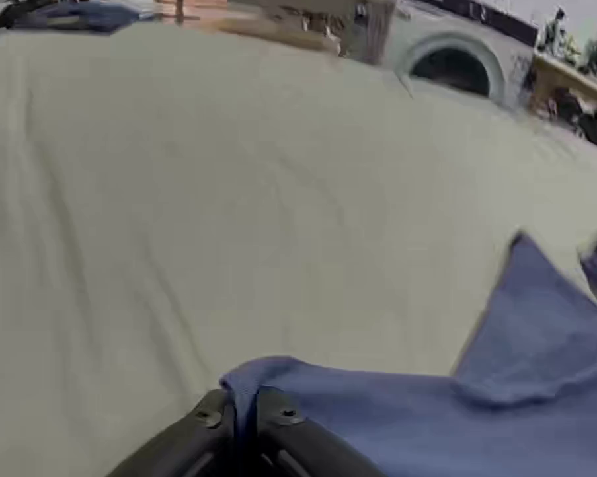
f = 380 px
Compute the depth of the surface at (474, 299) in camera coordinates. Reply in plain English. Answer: Maybe 30.9 cm.
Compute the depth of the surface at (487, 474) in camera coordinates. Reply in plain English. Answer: Maybe 15.2 cm.
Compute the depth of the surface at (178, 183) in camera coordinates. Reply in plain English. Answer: Maybe 33.0 cm.
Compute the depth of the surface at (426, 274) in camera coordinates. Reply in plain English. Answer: Maybe 31.8 cm.
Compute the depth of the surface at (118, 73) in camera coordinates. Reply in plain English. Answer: Maybe 51.4 cm.
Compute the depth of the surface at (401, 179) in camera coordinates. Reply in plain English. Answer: Maybe 43.8 cm.
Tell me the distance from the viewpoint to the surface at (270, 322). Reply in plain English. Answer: 24.6 cm, roughly.
